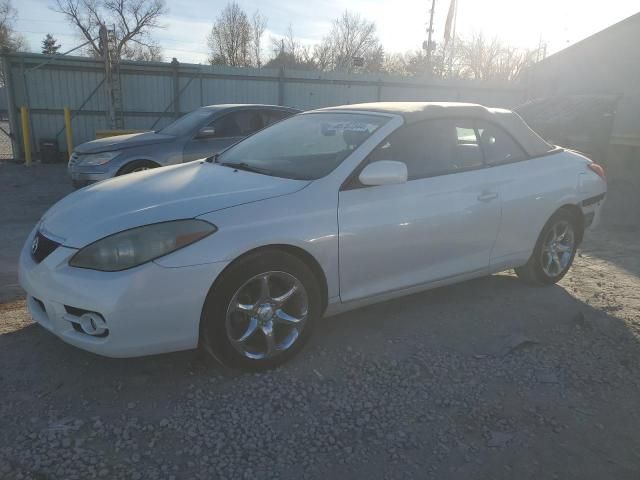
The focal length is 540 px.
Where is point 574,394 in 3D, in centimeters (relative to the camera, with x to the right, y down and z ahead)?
(144, 87, 304)

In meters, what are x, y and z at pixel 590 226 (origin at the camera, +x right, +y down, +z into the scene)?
(2.51, -0.13, 4.98)

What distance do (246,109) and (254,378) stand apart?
20.2 ft

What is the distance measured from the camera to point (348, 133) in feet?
12.3

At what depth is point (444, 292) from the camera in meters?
4.52

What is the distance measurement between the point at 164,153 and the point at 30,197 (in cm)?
288

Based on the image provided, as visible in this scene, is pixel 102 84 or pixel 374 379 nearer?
pixel 374 379

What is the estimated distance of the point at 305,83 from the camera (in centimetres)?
1734

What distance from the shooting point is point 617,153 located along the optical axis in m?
8.52

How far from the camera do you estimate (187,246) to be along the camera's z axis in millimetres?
2748

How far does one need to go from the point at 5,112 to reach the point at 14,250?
106 feet

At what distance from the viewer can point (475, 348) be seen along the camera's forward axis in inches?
139

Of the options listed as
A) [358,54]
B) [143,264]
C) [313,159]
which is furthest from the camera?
[358,54]

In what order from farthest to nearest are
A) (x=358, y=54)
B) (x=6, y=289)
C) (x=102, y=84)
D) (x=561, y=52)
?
(x=358, y=54), (x=561, y=52), (x=102, y=84), (x=6, y=289)

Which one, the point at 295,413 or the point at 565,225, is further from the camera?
the point at 565,225

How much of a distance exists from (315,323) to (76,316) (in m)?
1.33

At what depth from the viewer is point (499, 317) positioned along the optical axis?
4055mm

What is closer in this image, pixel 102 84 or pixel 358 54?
pixel 102 84

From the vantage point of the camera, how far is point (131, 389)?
2889mm

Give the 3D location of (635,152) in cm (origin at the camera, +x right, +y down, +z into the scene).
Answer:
(481, -133, 817)

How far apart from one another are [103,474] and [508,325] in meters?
2.86

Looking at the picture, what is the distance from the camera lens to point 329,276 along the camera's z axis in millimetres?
3219

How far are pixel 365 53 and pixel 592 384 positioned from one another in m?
59.0
